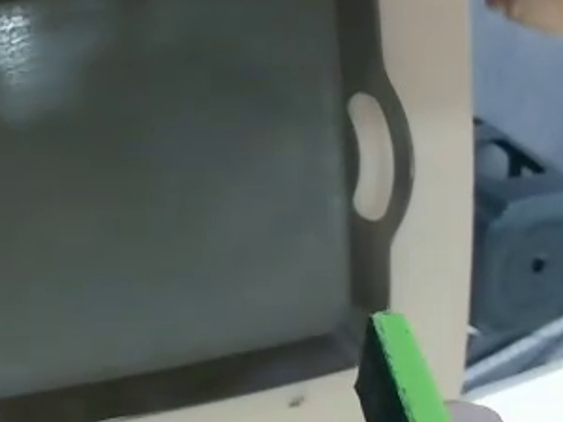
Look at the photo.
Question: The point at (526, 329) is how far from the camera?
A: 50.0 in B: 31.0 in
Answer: A

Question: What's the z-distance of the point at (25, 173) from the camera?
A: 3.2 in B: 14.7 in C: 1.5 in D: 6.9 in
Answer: B

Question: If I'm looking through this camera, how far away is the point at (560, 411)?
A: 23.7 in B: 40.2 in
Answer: A

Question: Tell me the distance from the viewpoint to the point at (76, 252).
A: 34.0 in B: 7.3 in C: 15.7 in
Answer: C

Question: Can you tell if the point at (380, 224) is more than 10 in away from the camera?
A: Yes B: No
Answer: A

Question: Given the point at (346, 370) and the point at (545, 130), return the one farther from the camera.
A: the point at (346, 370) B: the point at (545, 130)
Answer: B

